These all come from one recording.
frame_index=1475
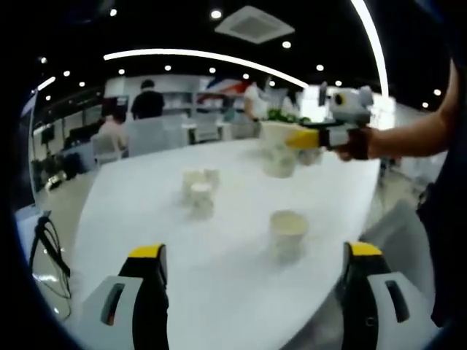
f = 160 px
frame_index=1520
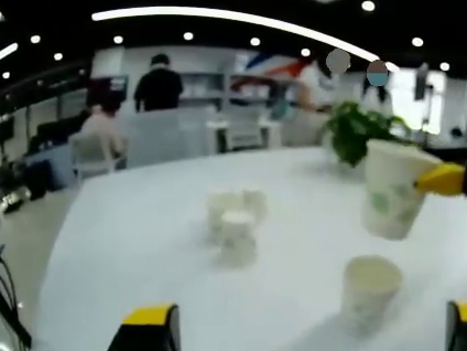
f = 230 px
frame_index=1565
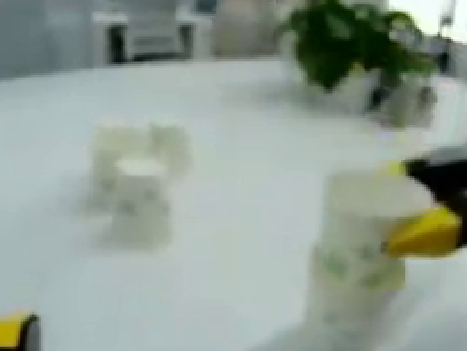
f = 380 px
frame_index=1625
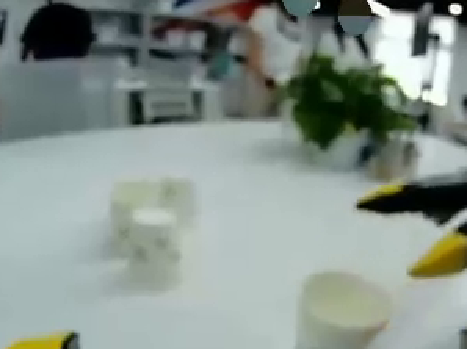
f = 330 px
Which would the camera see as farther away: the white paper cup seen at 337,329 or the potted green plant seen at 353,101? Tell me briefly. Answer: That's the potted green plant.
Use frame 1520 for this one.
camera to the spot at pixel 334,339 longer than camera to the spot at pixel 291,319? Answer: No
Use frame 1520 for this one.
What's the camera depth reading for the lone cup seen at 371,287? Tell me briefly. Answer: It's roughly 7.5 in from the lens.
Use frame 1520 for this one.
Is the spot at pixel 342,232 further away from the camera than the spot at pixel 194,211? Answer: No
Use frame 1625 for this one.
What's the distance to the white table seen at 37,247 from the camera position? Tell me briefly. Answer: The white table seen at 37,247 sits about 15.9 in away.
